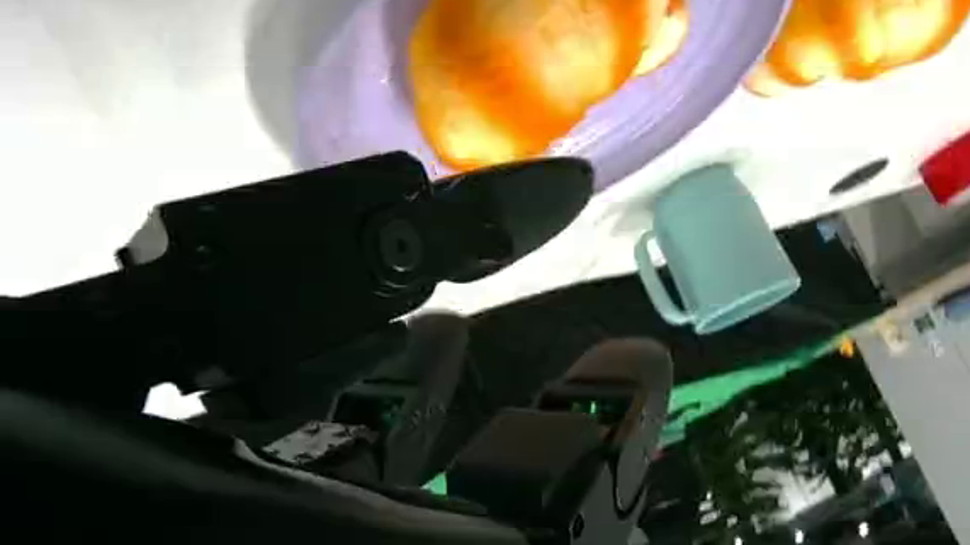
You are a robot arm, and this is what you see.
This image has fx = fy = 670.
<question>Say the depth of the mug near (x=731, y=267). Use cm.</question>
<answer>43.3 cm</answer>
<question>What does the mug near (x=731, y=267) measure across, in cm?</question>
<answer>9.5 cm</answer>
